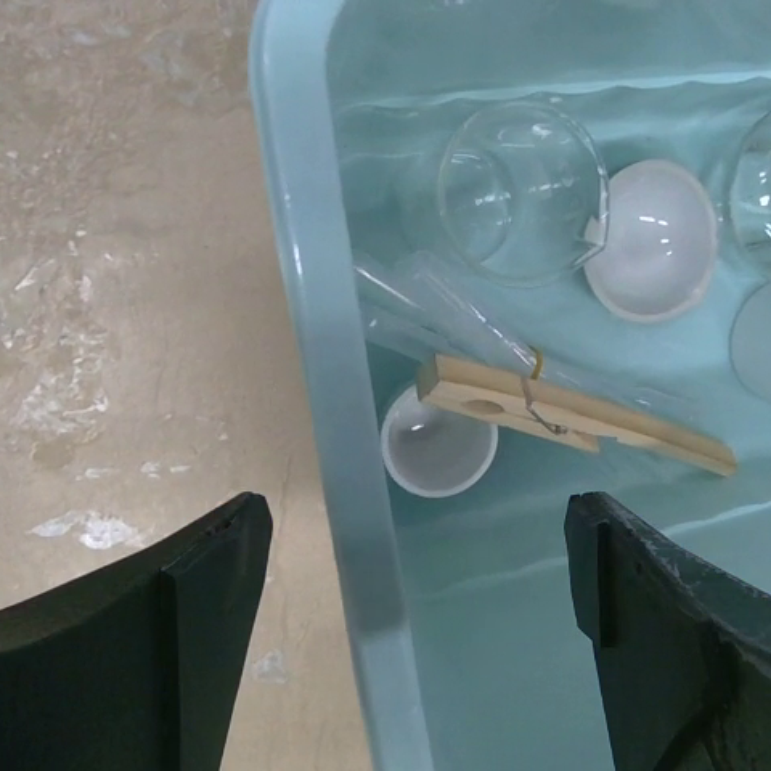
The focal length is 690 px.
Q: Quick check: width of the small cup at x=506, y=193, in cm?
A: Roughly 7.5 centimeters.
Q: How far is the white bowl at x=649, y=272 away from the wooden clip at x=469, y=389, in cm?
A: Roughly 11.2 centimeters.
